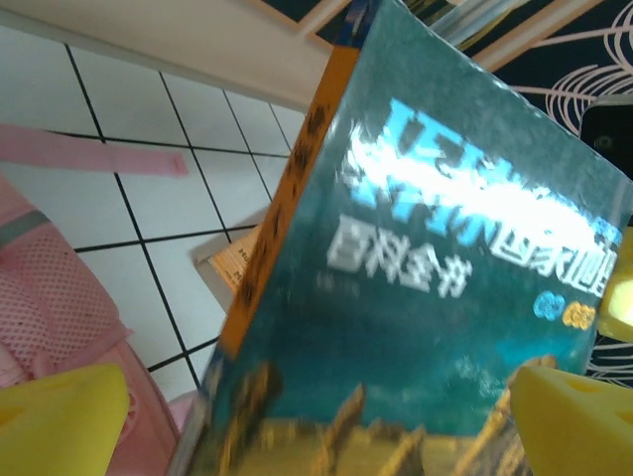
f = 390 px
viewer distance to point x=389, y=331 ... 108 millimetres
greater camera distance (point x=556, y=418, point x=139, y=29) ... point x=139, y=29
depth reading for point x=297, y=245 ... 87 millimetres
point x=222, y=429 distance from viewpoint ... 90 millimetres
